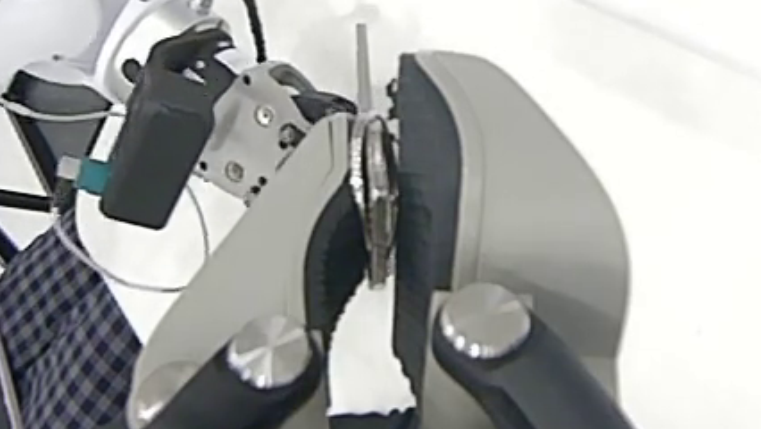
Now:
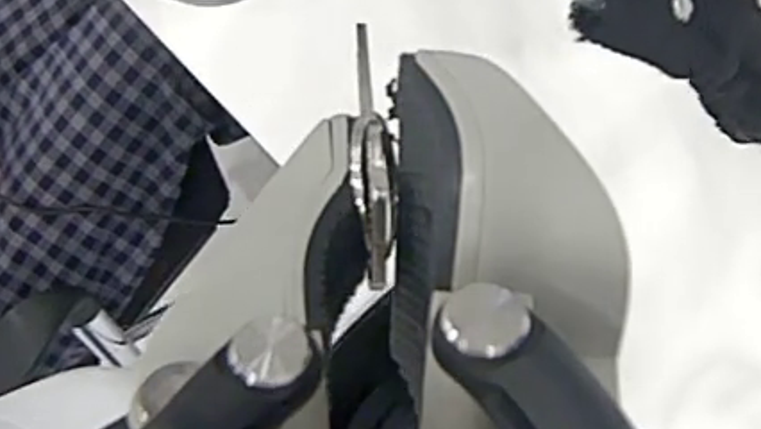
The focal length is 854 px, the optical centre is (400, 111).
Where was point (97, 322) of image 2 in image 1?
out of view
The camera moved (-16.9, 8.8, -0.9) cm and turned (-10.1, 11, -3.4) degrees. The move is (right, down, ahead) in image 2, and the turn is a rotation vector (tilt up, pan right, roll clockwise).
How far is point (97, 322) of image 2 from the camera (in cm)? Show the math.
In image 1: out of view, so can't triangulate
Depth by eye ~ 80.2 cm
